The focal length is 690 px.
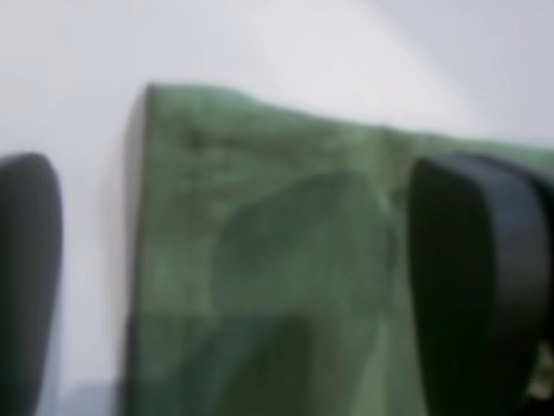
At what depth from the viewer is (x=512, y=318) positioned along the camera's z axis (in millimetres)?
77

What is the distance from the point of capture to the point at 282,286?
12.4 cm

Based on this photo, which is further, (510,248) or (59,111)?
(59,111)

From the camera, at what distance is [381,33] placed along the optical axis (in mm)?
133

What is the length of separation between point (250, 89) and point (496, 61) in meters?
0.050

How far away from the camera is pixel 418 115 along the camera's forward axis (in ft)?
0.443

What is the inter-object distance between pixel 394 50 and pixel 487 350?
0.236ft

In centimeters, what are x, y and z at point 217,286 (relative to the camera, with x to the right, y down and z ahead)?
(-1.1, 1.4, 12.3)

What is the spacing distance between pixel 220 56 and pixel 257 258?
0.121ft

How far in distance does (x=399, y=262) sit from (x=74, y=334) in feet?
0.192

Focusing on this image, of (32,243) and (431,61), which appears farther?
(431,61)

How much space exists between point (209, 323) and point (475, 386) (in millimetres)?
54

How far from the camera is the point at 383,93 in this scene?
0.437 feet

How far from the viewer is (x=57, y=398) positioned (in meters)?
0.116

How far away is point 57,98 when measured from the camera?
0.118 meters

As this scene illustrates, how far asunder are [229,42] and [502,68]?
0.180 ft

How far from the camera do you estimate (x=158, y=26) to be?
0.403ft

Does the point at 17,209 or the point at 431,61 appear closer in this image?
the point at 17,209

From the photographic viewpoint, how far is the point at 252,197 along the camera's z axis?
0.125 meters

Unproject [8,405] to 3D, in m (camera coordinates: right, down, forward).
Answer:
(-0.034, 0.025, 0.086)

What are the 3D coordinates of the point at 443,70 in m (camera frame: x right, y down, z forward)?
(0.032, -0.026, 0.137)
